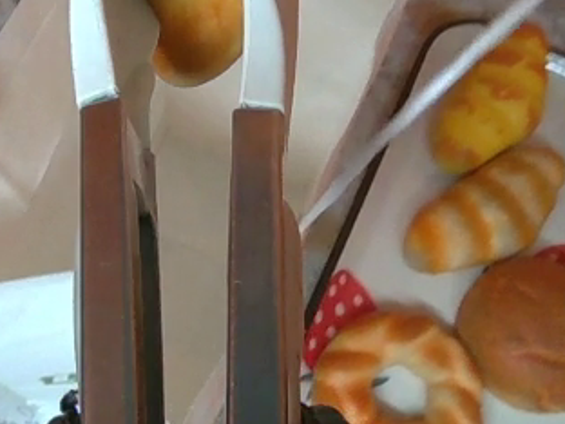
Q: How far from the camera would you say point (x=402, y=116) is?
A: 0.523 metres
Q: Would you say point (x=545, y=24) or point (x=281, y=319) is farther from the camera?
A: Point (x=545, y=24)
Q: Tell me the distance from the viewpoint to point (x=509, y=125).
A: 0.503 metres
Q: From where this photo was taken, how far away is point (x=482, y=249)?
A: 0.476 metres
